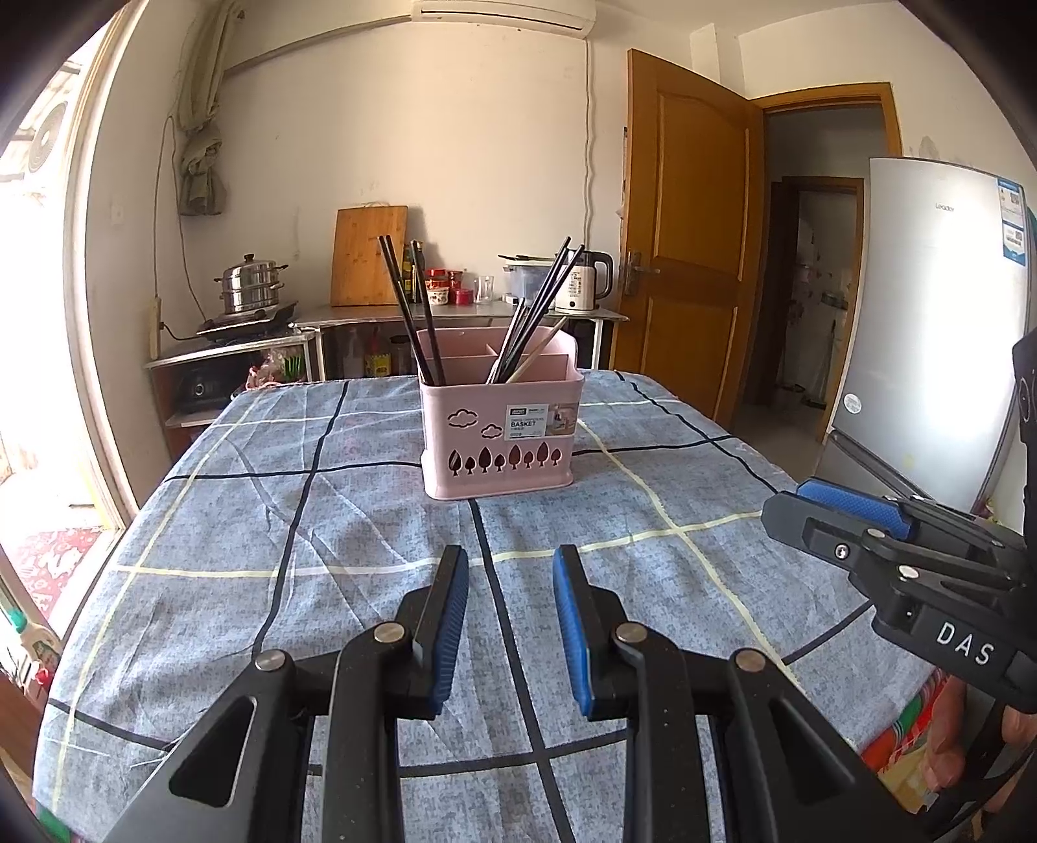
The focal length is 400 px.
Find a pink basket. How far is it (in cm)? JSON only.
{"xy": [498, 437], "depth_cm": 36.0}
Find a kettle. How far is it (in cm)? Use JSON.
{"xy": [577, 297], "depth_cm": 133.7}
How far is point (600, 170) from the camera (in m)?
1.514
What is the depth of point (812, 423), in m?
2.701
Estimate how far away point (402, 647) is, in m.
0.074
